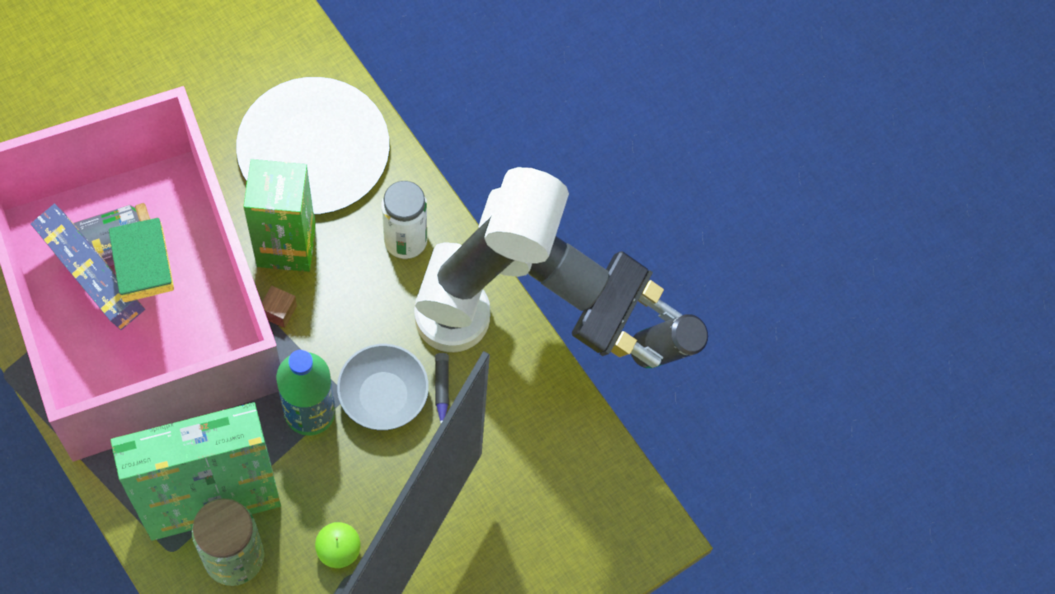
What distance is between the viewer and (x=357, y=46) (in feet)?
11.624

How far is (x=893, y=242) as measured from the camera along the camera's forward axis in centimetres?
344.3

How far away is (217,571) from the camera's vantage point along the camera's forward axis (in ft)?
8.095

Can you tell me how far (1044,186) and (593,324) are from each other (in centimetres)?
134.3

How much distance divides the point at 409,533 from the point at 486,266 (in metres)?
0.360

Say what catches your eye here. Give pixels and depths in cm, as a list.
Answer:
- bottle [306,393]: 248.2 cm
- jar [405,219]: 260.1 cm

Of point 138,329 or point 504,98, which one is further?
point 504,98

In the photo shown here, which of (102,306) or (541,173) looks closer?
(541,173)

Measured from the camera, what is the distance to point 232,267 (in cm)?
270.3

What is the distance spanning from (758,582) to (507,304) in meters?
0.794

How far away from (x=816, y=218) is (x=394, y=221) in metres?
1.095

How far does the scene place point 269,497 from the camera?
8.297 ft

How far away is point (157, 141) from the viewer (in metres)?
2.704

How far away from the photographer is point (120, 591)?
314.6 centimetres

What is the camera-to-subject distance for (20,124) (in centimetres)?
277.5

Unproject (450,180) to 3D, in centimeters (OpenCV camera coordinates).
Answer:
(-13.8, -20.9, 345.0)

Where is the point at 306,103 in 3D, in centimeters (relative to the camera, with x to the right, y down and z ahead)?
(-32.1, -28.1, 279.9)

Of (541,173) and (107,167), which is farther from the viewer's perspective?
(107,167)
